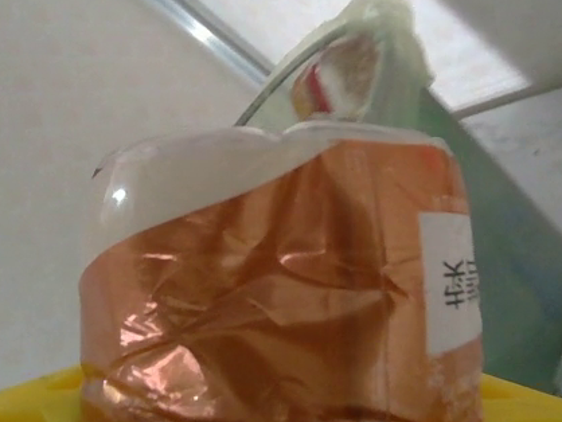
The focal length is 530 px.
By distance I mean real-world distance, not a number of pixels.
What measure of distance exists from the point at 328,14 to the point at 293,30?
0.075m

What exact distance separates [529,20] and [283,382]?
2.057ft

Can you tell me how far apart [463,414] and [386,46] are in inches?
11.51

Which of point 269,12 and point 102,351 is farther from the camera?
point 269,12

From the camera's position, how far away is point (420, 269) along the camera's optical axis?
66mm

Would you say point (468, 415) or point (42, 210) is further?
point (42, 210)

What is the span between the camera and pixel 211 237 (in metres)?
0.066

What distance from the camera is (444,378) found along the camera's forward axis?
0.212 feet

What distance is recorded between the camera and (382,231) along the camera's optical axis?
6.5cm

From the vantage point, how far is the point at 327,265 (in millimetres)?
64

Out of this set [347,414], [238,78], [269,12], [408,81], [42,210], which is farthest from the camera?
[238,78]

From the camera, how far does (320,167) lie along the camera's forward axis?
0.217 ft

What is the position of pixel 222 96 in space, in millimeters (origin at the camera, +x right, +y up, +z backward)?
(-95, 187, -855)

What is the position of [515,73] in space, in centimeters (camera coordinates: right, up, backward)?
(29.3, 17.2, -65.1)

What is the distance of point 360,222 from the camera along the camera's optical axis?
65mm

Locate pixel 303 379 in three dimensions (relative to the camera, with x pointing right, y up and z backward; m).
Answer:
(0.003, -0.019, -0.061)

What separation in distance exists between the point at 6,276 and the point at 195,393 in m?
0.686

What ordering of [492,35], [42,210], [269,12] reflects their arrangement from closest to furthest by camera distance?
[492,35], [42,210], [269,12]

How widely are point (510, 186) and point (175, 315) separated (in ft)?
1.204

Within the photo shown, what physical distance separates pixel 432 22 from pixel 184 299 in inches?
25.79

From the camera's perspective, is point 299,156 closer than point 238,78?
Yes

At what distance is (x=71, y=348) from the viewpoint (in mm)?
692

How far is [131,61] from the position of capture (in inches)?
30.78
